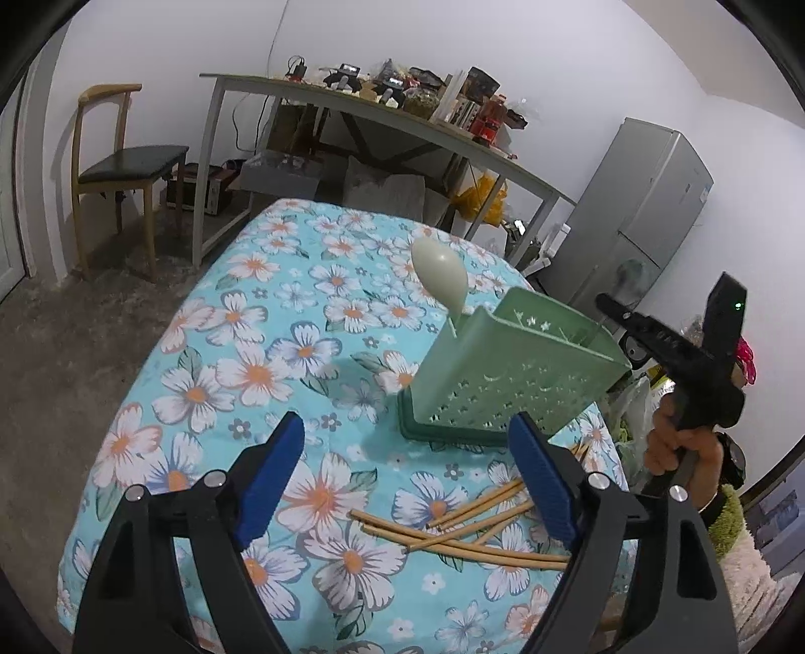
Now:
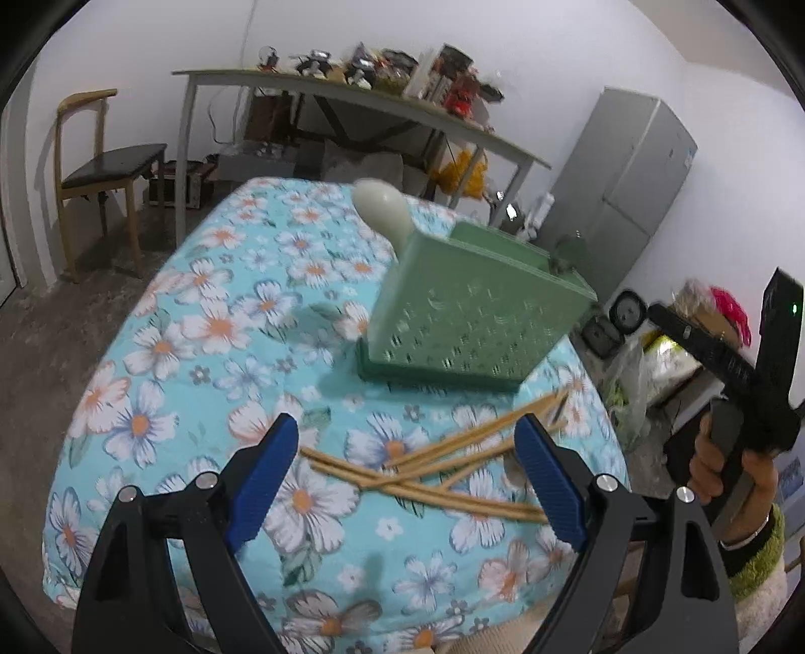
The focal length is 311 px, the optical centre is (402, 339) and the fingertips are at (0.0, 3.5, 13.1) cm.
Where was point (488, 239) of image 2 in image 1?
[537, 306]
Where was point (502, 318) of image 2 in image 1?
[546, 388]
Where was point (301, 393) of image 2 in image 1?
[347, 452]
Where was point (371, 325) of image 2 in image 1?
[417, 384]
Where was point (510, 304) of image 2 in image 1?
[556, 376]
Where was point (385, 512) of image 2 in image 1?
[430, 569]
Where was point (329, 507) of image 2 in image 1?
[379, 567]
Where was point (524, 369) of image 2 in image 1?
[554, 427]
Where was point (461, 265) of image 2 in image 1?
[520, 346]
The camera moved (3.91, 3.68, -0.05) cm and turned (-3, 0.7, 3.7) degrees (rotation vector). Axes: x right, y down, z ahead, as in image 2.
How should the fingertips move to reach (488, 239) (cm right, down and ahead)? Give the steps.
Same point in image 1: (537, 306)
Lens distortion: too large to triangulate
Depth ≈ 25.7 cm
Right of the camera ≈ 7.6 cm
Down from the camera ≈ -8.8 cm
From the fingertips = (right, down, depth) - fingertips = (7.6, -8.8, 25.7) - (0.0, 3.5, 13.1) = (7.6, -12.3, 12.6) cm
Between the fingers? no
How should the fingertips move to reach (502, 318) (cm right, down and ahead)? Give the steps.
Same point in image 1: (546, 388)
Lens distortion: too large to triangulate
Depth ≈ 24.1 cm
Right of the camera ≈ 8.0 cm
Down from the camera ≈ -1.7 cm
From the fingertips = (right, down, depth) - fingertips = (8.0, -1.7, 24.1) - (0.0, 3.5, 13.1) = (8.0, -5.2, 11.0) cm
Between the fingers? no
